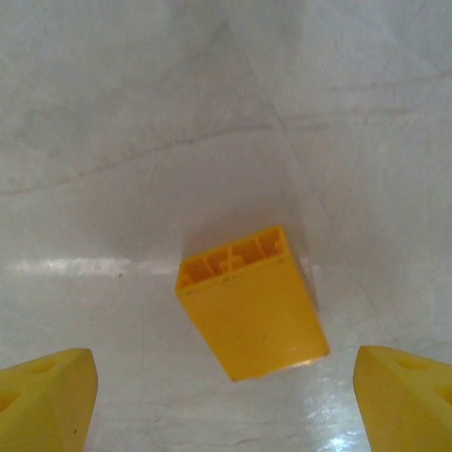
Operator: Check whether the lone yellow brick sits less than 3cm away from the jaw tips.
Robot: yes
